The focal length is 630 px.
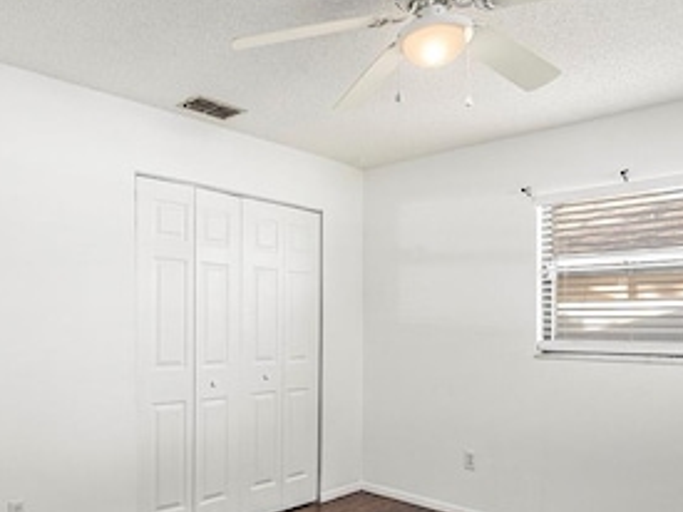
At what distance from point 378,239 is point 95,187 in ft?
7.57

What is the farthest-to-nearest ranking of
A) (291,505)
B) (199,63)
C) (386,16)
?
(291,505)
(199,63)
(386,16)

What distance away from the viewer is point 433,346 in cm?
442

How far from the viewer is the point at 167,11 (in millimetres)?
2360

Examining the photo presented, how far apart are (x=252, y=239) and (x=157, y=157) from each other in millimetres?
852

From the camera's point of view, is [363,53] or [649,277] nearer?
[363,53]

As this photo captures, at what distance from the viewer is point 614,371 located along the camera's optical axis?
375cm

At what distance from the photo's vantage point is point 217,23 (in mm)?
2481

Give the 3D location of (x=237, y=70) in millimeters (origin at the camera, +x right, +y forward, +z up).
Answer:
(-507, 2929, 825)

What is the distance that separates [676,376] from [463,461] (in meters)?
1.31

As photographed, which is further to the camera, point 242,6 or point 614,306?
point 614,306

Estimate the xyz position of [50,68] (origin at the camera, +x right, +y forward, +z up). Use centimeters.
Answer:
(-134, 277, 85)

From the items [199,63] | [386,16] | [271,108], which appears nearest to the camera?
[386,16]

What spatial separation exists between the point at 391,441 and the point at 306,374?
2.73ft

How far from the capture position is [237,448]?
3.73 meters

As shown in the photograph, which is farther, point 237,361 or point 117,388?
point 237,361

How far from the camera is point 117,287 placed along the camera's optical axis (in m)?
3.08

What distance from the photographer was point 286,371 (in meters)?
4.13

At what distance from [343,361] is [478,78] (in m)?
2.18

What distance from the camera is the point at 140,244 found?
3.25m

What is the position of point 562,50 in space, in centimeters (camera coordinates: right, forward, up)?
(86, 298, 82)

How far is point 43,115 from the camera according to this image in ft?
9.28

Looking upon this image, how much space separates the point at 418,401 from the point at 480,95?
2059 millimetres
